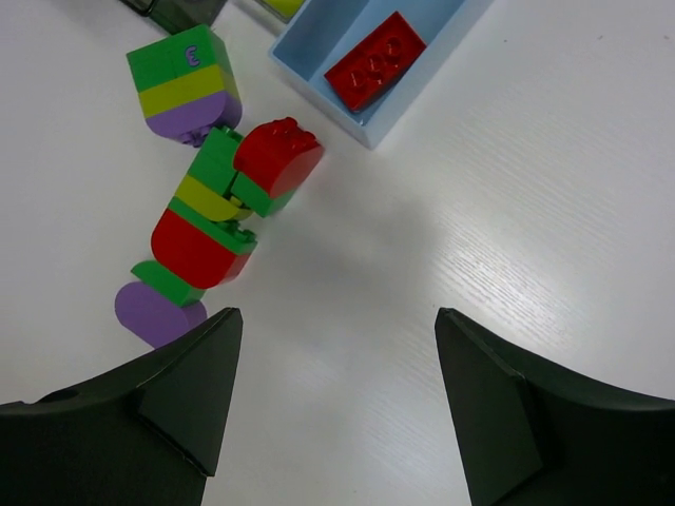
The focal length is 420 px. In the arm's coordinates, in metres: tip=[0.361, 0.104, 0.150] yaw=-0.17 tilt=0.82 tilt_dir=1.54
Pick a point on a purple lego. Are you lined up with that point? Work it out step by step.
Purple lego: at (143, 311)
Going straight down, the gripper lands at: (371, 277)
Error right in the picture ≈ -0.167 m
Error up in the picture ≈ -0.024 m
Picture right, in the arm's axes = (cos(yaw), sin(yaw)) = (cos(-0.17), sin(-0.17)) = (0.986, -0.169)
Picture up, in the arm's axes = (-sin(yaw), cos(yaw)) = (0.169, 0.986)
Move = error right * picture right + error up * picture up = -0.167 * (0.986, -0.169) + (-0.024) * (0.169, 0.986) = (-0.169, 0.005) m
Goal = tip + move = (0.361, 0.104) + (-0.169, 0.005) = (0.192, 0.109) m
Distance to move = sqrt((-0.169)^2 + 0.005^2) = 0.169 m
Lined up (within 0.02 m)? 0.169 >= 0.02, so no
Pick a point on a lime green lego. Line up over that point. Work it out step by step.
Lime green lego: at (151, 271)
Going straight down, the gripper lands at: (371, 277)
Error right in the picture ≈ -0.159 m
Error up in the picture ≈ 0.006 m
Picture right, in the arm's axes = (cos(yaw), sin(yaw)) = (cos(-0.17), sin(-0.17)) = (0.986, -0.169)
Picture up, in the arm's axes = (-sin(yaw), cos(yaw)) = (0.169, 0.986)
Move = error right * picture right + error up * picture up = -0.159 * (0.986, -0.169) + 0.006 * (0.169, 0.986) = (-0.156, 0.033) m
Goal = tip + move = (0.361, 0.104) + (-0.156, 0.033) = (0.205, 0.137) m
Distance to move = sqrt((-0.156)^2 + 0.033^2) = 0.159 m
Already lined up (within 0.02 m)? 0.159 >= 0.02, so no
